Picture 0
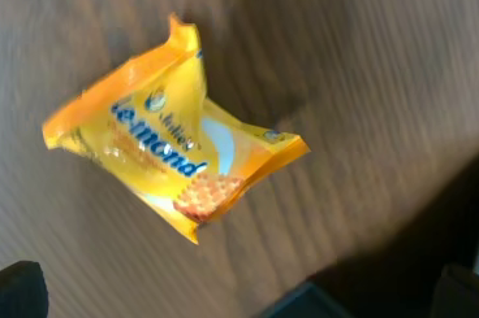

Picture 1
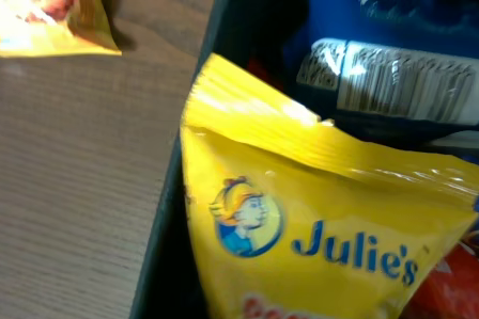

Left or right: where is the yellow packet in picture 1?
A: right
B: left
A: right
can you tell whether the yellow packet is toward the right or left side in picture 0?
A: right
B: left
B: left
